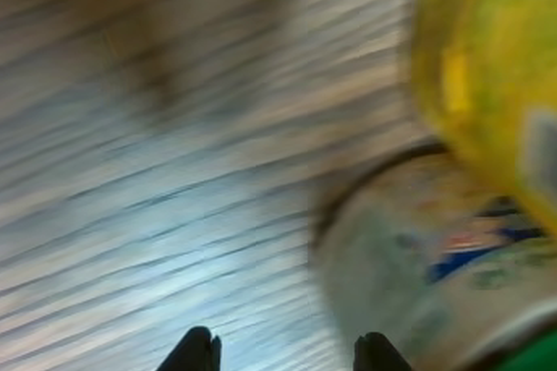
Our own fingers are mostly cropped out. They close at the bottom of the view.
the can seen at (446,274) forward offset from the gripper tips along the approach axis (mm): 15
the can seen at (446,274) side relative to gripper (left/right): right
